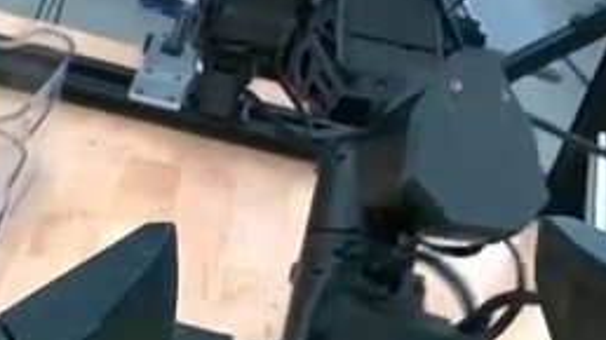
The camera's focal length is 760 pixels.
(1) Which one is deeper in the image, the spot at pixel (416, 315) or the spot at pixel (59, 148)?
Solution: the spot at pixel (59, 148)
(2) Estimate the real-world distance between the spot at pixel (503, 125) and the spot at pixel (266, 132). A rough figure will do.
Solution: approximately 428 millimeters
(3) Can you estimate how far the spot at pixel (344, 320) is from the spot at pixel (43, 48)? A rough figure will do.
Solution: approximately 528 millimeters
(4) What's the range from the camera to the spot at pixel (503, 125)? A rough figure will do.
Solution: approximately 320 millimeters
